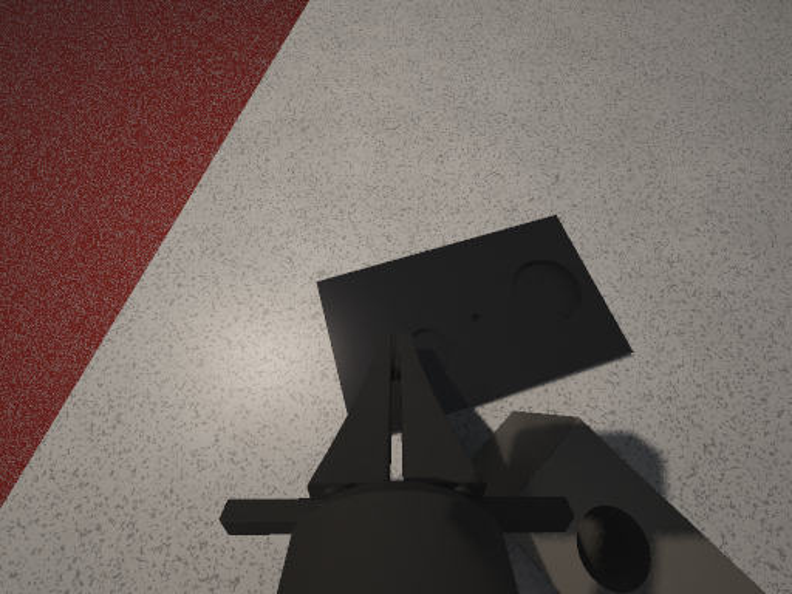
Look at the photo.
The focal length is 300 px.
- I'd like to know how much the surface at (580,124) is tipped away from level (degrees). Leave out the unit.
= 0
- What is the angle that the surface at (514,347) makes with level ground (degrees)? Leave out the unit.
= 0
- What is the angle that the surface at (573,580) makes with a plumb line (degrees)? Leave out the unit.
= 90
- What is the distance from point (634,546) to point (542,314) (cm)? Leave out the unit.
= 11.8
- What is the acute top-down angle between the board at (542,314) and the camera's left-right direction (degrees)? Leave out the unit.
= 17
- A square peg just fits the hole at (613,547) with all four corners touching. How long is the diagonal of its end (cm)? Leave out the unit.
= 2.4
